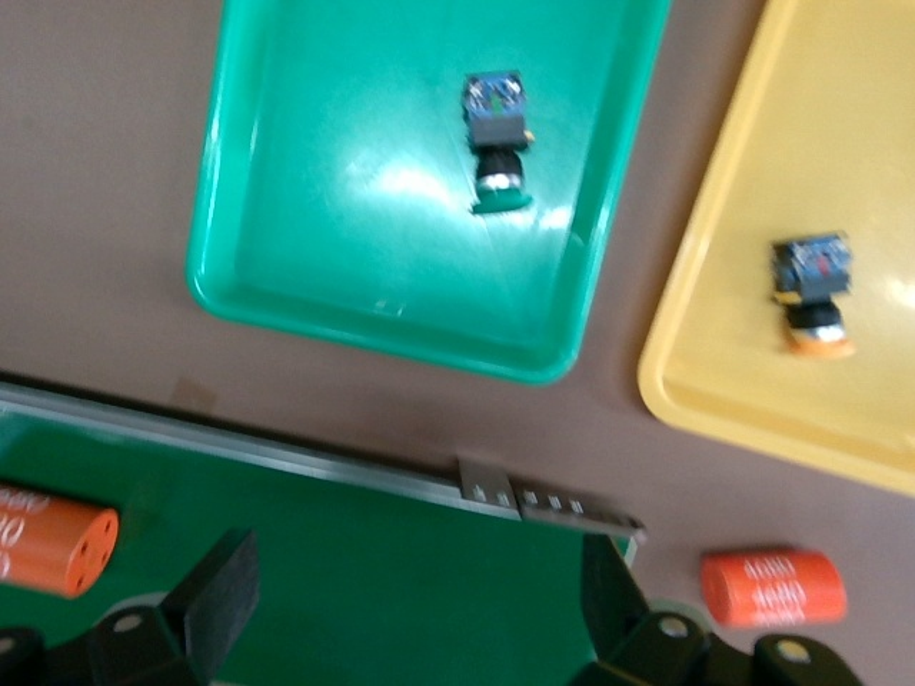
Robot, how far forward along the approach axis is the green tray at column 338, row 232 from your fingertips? 215 mm
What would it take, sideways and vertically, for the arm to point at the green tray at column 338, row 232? 68 mm to the left / 110 mm up
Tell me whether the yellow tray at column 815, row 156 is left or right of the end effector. right
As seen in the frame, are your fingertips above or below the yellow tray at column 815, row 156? below
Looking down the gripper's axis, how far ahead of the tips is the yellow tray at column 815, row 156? 215 mm
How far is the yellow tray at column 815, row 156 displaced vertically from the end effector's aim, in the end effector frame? 160 mm up
